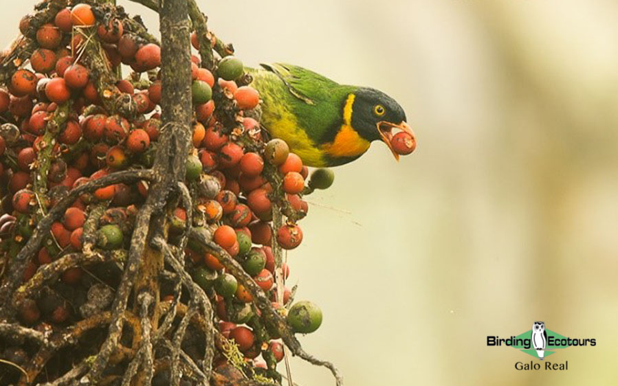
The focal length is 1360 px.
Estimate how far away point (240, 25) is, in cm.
117.7
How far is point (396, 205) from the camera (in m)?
1.230
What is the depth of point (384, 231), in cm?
122.1
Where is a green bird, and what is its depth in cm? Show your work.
Position in the image: (324, 114)
Edge pixels: (251, 85), (412, 137)
Apparent size = √((412 - 251)² + (137 - 85)²) = 169 px
Actual size ≈ 11.3 cm
Depth = focal length · actual size / apparent size = 1360 · 11.3 / 169 = 90.9 cm
